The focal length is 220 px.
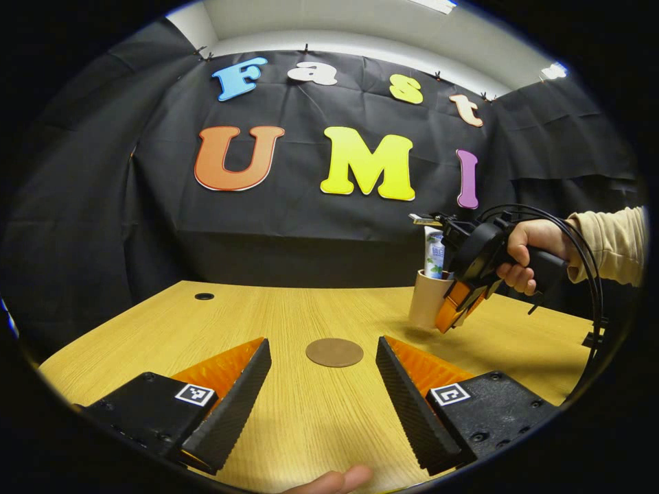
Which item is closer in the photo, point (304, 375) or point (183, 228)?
point (304, 375)

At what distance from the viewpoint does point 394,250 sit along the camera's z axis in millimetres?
761

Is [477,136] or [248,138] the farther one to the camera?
[477,136]

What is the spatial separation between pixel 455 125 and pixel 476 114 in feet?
1.02

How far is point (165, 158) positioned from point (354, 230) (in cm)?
72.1

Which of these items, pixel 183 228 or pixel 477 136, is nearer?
pixel 183 228

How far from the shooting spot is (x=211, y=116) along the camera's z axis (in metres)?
0.59

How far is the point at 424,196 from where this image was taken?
77.8 cm

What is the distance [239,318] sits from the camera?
0.45m

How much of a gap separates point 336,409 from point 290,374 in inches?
3.82

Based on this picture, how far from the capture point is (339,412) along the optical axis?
19.7cm

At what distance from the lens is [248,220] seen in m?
0.63

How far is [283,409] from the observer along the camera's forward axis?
0.631ft

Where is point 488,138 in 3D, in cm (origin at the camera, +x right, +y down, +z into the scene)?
(92.0, -72.5, 87.2)

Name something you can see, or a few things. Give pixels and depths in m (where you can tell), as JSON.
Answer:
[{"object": "wooden desk", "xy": [275, 315], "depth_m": 0.487}, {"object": "round brown coaster", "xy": [334, 352], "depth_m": 0.339}, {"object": "cup", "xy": [422, 309]}]

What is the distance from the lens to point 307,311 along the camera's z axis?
528mm

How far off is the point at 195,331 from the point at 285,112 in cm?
83.4

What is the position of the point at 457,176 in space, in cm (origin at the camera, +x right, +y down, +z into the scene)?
(57.5, -36.3, 82.3)
